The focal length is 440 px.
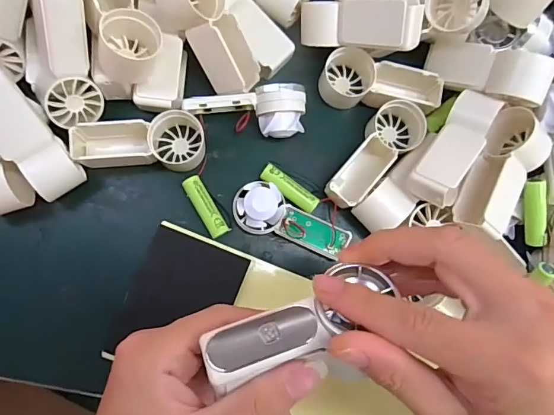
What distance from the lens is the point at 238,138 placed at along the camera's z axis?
350 mm

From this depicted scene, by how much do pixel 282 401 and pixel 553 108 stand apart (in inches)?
10.86

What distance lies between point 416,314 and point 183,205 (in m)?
0.21

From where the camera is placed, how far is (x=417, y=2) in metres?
0.31

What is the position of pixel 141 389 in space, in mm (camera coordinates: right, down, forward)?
(-60, 81, 195)

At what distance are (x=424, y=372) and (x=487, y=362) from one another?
0.095 ft

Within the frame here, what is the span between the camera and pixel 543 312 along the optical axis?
0.562 ft

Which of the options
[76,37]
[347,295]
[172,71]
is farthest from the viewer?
[172,71]

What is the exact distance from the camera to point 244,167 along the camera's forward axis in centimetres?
35.4

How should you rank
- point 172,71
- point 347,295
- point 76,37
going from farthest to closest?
point 172,71
point 76,37
point 347,295

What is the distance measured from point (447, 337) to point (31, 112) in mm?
283

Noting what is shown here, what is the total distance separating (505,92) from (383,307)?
0.696ft

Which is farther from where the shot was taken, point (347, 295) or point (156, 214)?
point (156, 214)

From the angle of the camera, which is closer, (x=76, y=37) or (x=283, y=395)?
(x=283, y=395)

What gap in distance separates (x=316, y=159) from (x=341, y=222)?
0.185ft

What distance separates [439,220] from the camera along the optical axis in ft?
1.07

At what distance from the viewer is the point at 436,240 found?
18.8cm

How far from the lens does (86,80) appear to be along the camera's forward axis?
1.011 feet

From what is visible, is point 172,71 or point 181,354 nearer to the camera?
point 181,354

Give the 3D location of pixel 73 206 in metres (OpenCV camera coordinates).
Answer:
(-0.158, -0.001, 0.340)

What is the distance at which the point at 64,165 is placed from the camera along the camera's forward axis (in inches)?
12.11

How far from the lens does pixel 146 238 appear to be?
335 millimetres

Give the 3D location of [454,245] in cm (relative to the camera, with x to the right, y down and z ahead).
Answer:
(7.5, 1.6, 18.5)
